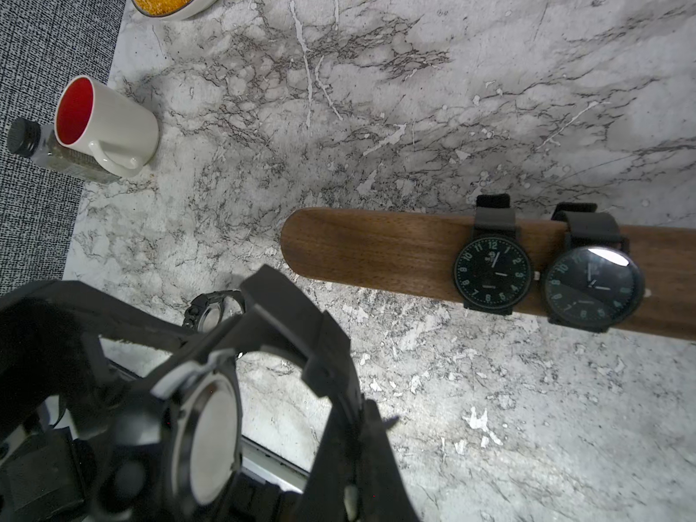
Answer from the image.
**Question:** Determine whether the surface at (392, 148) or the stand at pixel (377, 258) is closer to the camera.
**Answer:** Pretty sure it's the stand at pixel (377, 258).

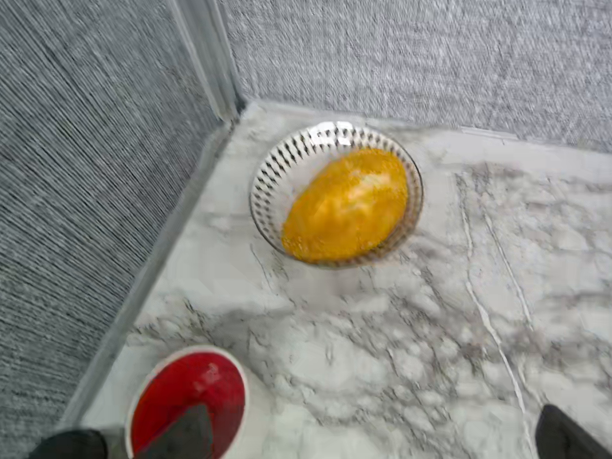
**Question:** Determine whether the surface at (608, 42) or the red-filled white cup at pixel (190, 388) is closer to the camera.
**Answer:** Pretty sure it's the red-filled white cup at pixel (190, 388).

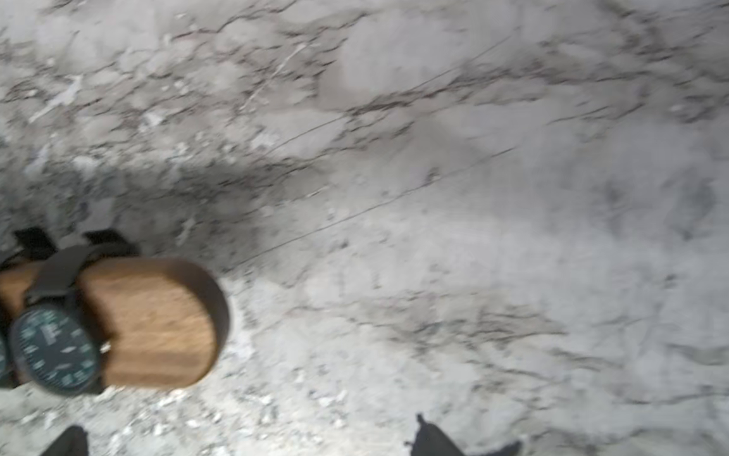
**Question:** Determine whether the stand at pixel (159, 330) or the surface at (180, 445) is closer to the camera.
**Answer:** Pretty sure it's the stand at pixel (159, 330).

